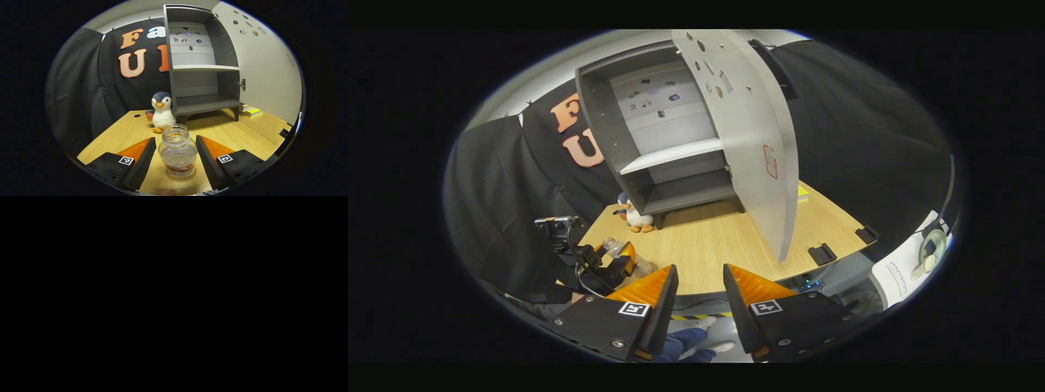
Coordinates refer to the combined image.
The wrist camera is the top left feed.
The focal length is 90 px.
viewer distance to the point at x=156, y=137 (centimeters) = 36.9
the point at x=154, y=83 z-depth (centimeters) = 76.0
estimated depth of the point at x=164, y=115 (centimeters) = 39.9
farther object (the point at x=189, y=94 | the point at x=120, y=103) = point at x=120, y=103
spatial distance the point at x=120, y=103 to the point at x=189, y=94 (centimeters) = 74.1
